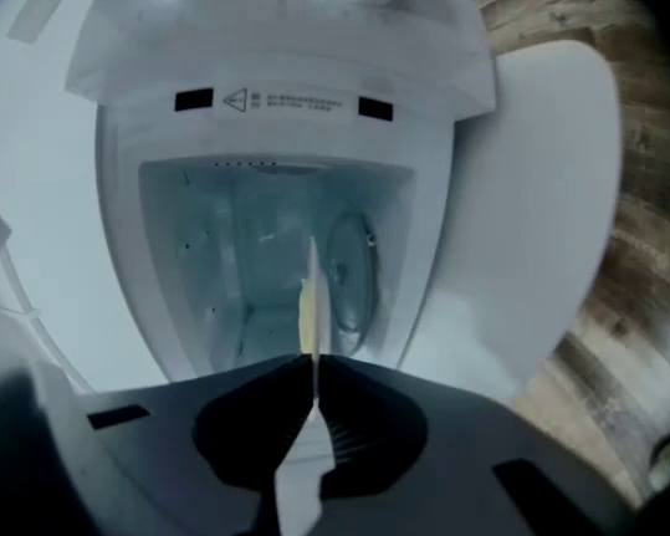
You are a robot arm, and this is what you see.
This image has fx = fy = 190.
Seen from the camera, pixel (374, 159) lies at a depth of 3.7 inches.
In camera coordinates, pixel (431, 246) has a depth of 5.8 inches.
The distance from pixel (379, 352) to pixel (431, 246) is 4.9 inches.
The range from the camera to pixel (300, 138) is 3.1 inches.
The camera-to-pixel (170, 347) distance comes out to 4.3 inches.
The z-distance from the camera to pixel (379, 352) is 7.8 inches.
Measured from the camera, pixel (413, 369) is 7.8 inches away.
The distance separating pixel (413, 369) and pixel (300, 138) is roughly 9.6 inches.
